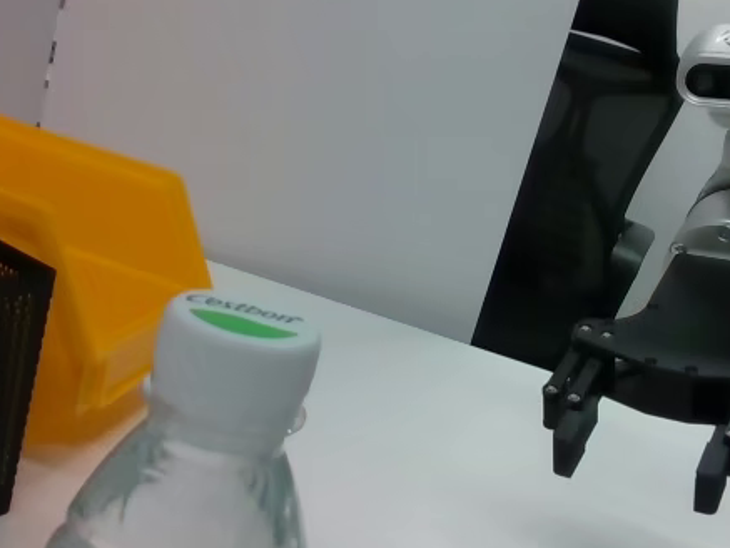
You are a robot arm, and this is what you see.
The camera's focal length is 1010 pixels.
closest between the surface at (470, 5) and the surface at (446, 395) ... surface at (446, 395)
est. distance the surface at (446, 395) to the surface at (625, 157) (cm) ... 161.0
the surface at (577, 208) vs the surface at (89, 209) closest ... surface at (89, 209)
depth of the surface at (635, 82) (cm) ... 217.8
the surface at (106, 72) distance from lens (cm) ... 84.2
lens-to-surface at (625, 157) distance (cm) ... 219.0
